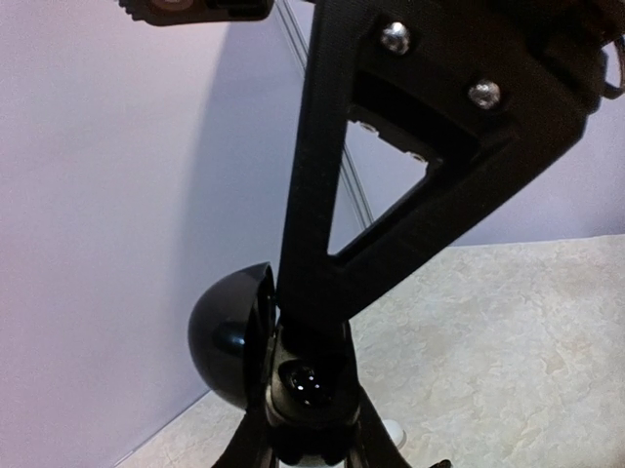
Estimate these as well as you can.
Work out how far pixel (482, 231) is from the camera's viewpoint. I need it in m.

0.697 metres

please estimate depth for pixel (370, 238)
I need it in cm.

7.0 centimetres

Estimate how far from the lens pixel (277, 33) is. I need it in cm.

75.8 centimetres

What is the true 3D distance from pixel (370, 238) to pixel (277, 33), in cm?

86.2 centimetres

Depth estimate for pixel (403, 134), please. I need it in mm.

72 millimetres

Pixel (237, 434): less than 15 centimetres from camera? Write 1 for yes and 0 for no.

1

